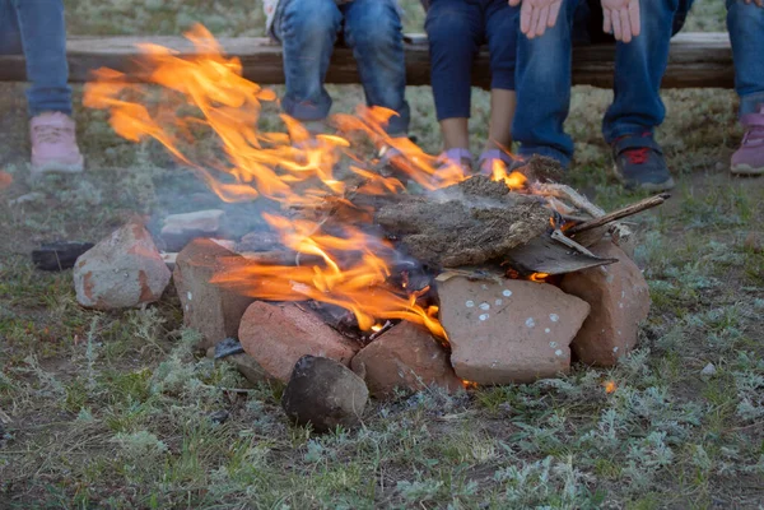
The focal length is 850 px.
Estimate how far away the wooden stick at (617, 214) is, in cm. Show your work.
Endpoints: (565, 234), (670, 195)
Actual size: about 39.6 cm
Size in the image = sqrt((670 - 565)^2 + (234 - 195)^2) = 112 px
Depth = focal length * actual size / size in the image = 850 * 39.6 / 112 = 300.5 cm
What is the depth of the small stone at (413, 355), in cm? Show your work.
Endpoints: (350, 363), (450, 362)
Actual size: about 33.9 cm
Size in the image = sqrt((450 - 350)^2 + (363 - 362)^2) = 100 px
Depth = focal length * actual size / size in the image = 850 * 33.9 / 100 = 288.1 cm
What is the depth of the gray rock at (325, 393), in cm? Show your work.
Endpoints: (282, 394), (368, 394)
Actual size: about 26.3 cm
Size in the image = 368 - 282 = 86 px
Depth = focal length * actual size / size in the image = 850 * 26.3 / 86 = 259.9 cm
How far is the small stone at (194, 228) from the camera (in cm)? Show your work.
Endpoints: (160, 234), (220, 226)
Actual size: about 29.3 cm
Size in the image = sqrt((220 - 160)^2 + (234 - 226)^2) = 61 px
Depth = focal length * actual size / size in the image = 850 * 29.3 / 61 = 408.3 cm
